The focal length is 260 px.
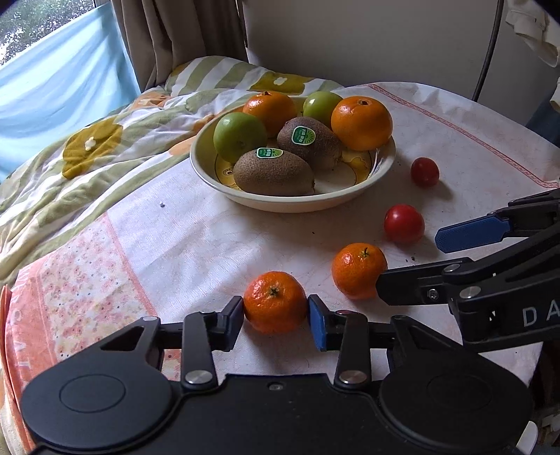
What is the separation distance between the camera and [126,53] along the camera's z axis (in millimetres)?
857

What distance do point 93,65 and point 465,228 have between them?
153.4 centimetres

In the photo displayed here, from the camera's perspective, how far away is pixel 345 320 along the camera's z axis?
101mm

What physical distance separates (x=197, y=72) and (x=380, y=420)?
118.1 cm

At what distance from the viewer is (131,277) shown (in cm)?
19.2

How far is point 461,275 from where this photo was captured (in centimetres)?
7.5

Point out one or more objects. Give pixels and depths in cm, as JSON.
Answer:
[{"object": "curtain", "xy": [158, 39], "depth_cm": 77.3}, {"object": "flowered quilt", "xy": [91, 147], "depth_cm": 65.1}, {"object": "cream bowl", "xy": [301, 203], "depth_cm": 17.9}, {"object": "mandarin", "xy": [275, 307], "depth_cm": 13.5}]

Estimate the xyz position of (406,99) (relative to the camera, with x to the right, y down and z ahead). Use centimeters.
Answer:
(22.8, -25.1, 36.4)

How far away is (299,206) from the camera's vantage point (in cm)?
18.9

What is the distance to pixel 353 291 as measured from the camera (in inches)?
6.07

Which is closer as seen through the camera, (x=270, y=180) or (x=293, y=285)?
(x=293, y=285)

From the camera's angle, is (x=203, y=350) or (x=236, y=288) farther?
(x=236, y=288)

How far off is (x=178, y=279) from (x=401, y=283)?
0.505 feet

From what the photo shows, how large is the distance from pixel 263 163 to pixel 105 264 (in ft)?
0.547

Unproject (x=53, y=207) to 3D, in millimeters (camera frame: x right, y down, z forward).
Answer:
(-604, -97, 512)

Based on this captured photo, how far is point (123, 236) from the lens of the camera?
220 millimetres

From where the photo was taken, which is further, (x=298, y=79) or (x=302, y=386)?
(x=298, y=79)

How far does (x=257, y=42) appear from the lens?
42.37 inches
